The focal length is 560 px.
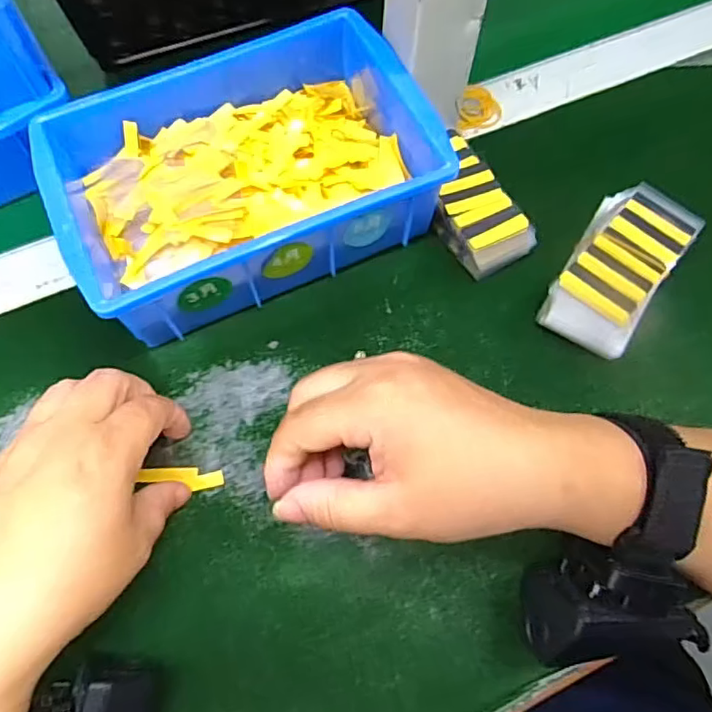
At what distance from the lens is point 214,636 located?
0.256 m

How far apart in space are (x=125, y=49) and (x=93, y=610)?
36.7 centimetres

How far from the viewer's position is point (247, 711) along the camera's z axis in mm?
245

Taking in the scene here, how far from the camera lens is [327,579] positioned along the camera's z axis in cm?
26.9

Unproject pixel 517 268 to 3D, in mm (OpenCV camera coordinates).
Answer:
(96, -52, 336)

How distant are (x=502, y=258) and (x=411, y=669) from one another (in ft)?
0.717

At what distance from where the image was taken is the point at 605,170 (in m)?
0.383

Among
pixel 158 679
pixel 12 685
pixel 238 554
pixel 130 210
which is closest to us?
pixel 12 685

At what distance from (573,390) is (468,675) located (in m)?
0.153

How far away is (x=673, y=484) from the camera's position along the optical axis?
203mm

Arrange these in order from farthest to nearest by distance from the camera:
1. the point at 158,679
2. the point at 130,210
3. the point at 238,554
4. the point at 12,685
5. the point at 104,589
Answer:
the point at 130,210 → the point at 238,554 → the point at 158,679 → the point at 104,589 → the point at 12,685

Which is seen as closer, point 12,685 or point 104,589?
point 12,685

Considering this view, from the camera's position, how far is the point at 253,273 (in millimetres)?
292

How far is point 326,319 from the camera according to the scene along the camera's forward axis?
325mm

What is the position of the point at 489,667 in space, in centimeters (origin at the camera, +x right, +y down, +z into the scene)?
(6.0, 13.9, 25.2)

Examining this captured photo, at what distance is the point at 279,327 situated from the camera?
1.057 ft

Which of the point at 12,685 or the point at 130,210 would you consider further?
the point at 130,210

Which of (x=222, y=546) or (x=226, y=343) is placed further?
(x=226, y=343)

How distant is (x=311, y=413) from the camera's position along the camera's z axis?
21.4 centimetres

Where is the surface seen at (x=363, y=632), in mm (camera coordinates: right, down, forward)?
(3, 127, 259)

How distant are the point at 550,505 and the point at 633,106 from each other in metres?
0.304

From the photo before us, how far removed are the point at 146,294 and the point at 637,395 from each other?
0.259 metres

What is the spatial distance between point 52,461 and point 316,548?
12.6 centimetres
